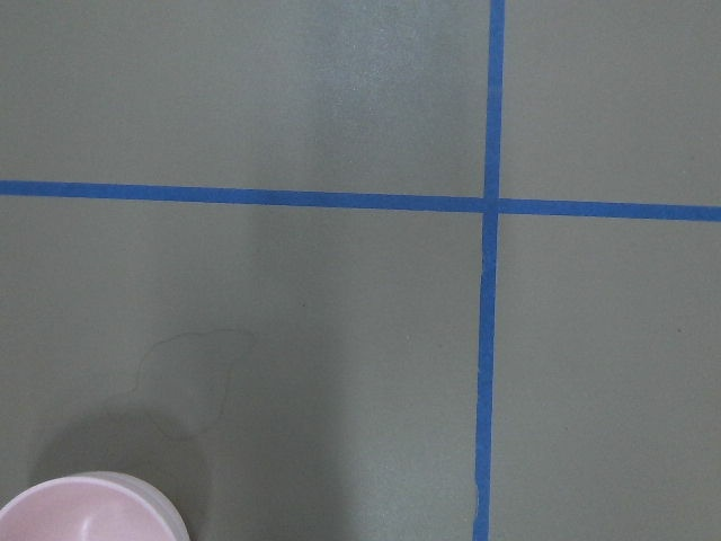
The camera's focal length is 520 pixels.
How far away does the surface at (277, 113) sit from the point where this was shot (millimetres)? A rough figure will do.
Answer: Roughly 356 millimeters
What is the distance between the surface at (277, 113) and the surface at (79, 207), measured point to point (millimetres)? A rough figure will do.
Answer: Roughly 150 millimeters
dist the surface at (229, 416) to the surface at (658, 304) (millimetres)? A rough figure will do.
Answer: Roughly 296 millimeters
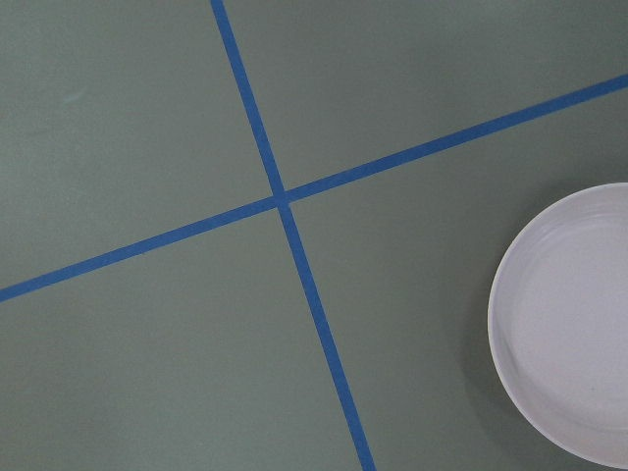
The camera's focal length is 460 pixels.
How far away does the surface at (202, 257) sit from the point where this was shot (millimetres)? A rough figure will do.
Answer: Roughly 378 millimeters
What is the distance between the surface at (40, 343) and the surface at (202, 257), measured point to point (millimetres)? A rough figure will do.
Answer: Roughly 160 millimeters
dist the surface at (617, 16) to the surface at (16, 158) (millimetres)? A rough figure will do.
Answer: Roughly 512 millimeters
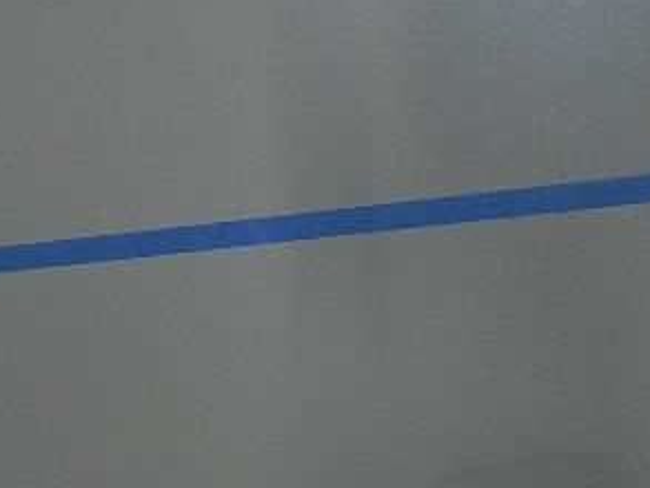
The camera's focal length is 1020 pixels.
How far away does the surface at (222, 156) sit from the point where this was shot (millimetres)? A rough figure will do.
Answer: Roughly 403 millimeters
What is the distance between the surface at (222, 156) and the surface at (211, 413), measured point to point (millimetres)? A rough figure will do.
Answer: Roughly 98 millimeters
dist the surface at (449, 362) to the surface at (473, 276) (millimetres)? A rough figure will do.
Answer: Roughly 33 millimeters
